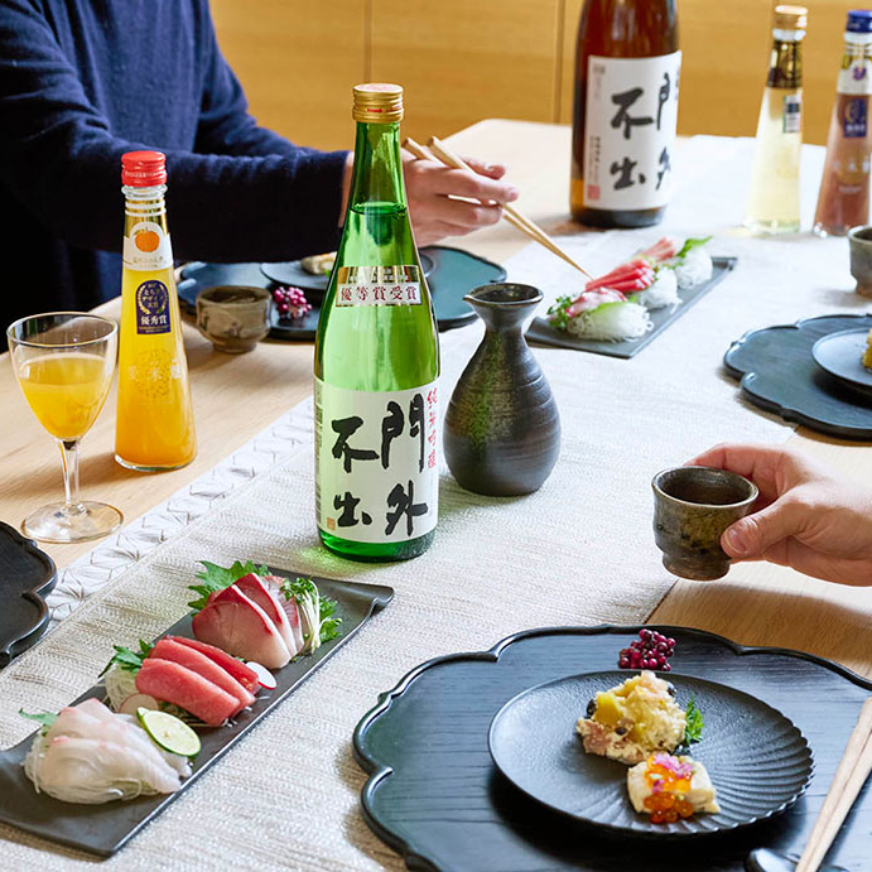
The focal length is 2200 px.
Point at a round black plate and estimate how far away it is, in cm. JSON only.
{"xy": [598, 785], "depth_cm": 117.0}
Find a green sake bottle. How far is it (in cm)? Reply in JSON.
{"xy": [376, 362], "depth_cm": 144.0}
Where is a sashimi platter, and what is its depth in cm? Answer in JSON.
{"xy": [168, 707], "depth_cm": 123.9}
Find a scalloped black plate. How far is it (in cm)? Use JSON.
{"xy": [304, 331], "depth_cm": 185.1}
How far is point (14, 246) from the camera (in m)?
2.12
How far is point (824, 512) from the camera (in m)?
1.38
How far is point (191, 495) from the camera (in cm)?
153.9
